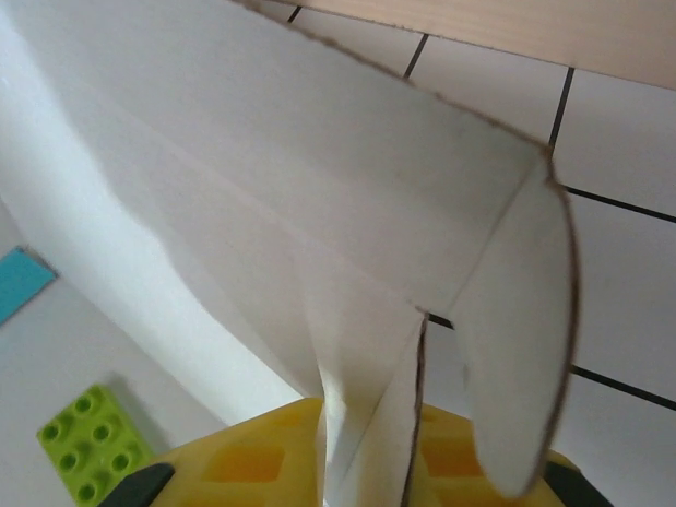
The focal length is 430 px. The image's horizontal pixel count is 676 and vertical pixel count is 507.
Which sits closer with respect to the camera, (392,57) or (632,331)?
(632,331)

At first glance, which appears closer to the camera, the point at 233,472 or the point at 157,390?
the point at 233,472

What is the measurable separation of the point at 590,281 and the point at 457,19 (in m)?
0.191

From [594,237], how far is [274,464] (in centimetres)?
22.1

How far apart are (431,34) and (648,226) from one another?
0.188m

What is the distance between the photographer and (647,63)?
26.3 cm

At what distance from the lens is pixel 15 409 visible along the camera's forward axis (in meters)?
0.206

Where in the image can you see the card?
[265,180]

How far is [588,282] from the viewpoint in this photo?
0.217 metres

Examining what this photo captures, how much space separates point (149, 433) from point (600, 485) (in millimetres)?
199

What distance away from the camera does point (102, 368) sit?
0.697 feet

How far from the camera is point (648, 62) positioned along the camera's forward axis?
0.860 ft

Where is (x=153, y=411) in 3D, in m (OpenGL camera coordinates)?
(-0.087, -0.075, -0.202)

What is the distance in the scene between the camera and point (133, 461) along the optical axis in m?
0.180

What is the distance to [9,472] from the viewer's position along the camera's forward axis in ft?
0.634

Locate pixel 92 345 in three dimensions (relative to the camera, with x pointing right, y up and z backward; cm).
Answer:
(-12.5, -4.7, -21.8)

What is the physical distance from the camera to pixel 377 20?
0.312 meters

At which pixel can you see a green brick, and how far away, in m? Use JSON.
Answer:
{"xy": [85, 441], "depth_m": 0.186}

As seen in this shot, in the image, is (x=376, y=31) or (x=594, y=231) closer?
(x=594, y=231)
